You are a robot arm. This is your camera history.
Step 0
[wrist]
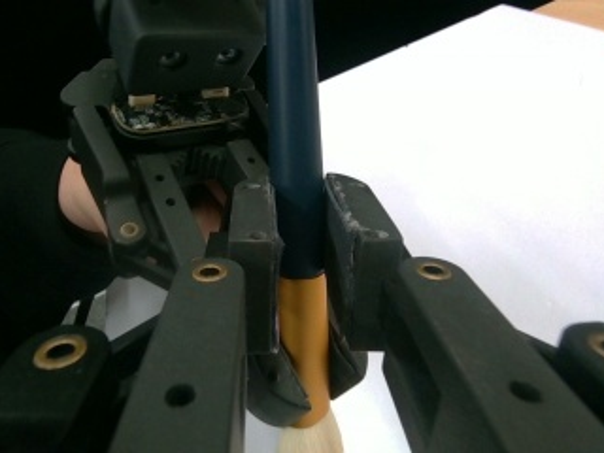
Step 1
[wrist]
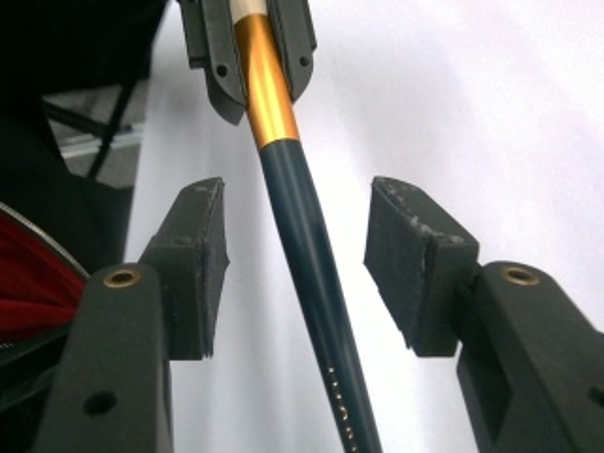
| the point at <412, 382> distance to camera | 18 cm |
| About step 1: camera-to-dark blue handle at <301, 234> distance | 10 cm |
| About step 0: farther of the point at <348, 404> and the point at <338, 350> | the point at <348, 404> |
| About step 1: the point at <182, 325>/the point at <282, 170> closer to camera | the point at <182, 325> |
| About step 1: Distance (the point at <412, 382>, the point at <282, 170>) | 13 cm |
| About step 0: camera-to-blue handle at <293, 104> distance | 10 cm |
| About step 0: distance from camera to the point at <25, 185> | 21 cm |
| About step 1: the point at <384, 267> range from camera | 10 cm |
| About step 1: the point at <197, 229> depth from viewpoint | 8 cm |
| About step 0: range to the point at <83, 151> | 13 cm |
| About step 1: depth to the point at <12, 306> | 22 cm |
